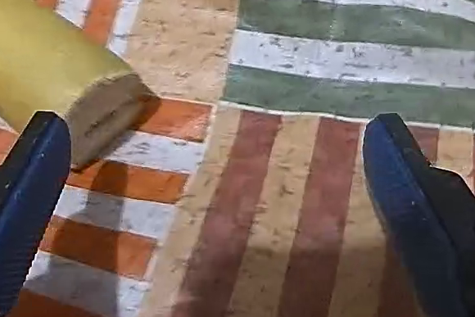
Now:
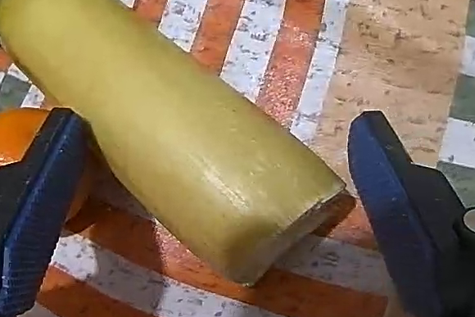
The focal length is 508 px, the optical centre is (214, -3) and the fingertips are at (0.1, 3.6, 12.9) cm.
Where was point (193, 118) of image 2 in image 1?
[34, 47]
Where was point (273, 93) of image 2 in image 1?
[94, 21]
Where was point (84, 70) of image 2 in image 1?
out of view
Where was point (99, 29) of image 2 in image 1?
out of view
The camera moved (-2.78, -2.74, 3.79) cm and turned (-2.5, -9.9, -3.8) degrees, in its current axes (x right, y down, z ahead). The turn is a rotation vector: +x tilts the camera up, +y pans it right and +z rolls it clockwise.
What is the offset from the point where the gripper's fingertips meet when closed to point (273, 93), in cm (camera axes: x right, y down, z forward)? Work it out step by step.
In image 1: (94, 21)
Lens distortion: small
With the camera's turn undone = (94, 21) rotated by (2.5, 9.9, 3.8) degrees = (183, -6)
Disparity in y = -6 - 93 = -99 px
Pixels from centre = -6 - (-3) = -3 px
Depth = (focal length × move down - pixels from centre × move ahead) / disparity = (508 × (-2.74) - (-3) × 3.79) / (-99) = (-1391.92 - (-11.37)) / (-99) = -1380.55 / (-99) = 13.9 cm
Right of the camera = (x - centre x) × depth / focal length = (273 - 214) × 13.9 / 508 = 1.6 cm
Down from the camera = (y - centre y) × depth / focal length = (93 - (-3)) × 13.9 / 508 = 2.6 cm
Offset = (right, down, depth) - fingertips = (1.6, 2.6, 13.9) - (0.1, 3.6, 12.9) = (1.5, -1.0, 1.0) cm
Between the fingers? maybe
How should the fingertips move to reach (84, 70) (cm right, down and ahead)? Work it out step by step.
In image 1: out of view, so can't triangulate
Depth ≈ 12.2 cm
Right of the camera = (x - centre x) × depth / focal length = (84 - 214) × 12.2 / 508 = -3.1 cm
Down from the camera = (y - centre y) × depth / focal length = (70 - (-3)) × 12.2 / 508 = 1.8 cm
Offset = (right, down, depth) - fingertips = (-3.1, 1.8, 12.2) - (0.1, 3.6, 12.9) = (-3.2, -1.8, -0.7) cm
Between the fingers? no
